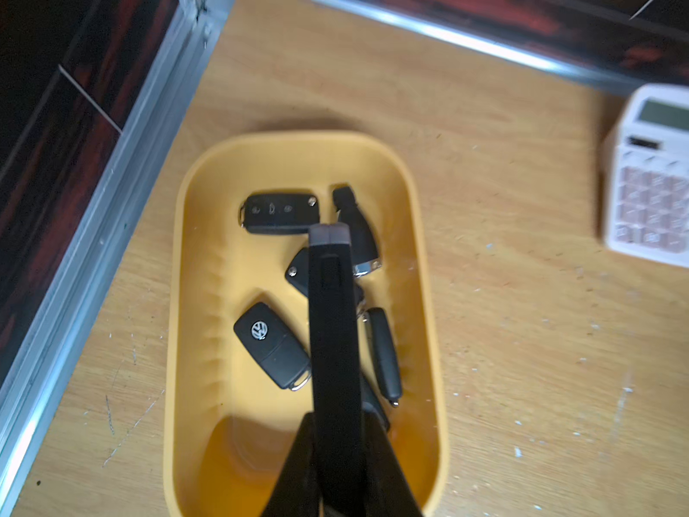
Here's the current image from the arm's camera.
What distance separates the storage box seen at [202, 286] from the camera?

~8.7 in

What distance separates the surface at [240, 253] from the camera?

~9.7 in

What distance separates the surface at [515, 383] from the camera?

~10.0 in

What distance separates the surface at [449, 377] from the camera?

~9.8 in

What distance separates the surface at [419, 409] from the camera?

~7.8 in

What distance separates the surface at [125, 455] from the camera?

~8.4 in

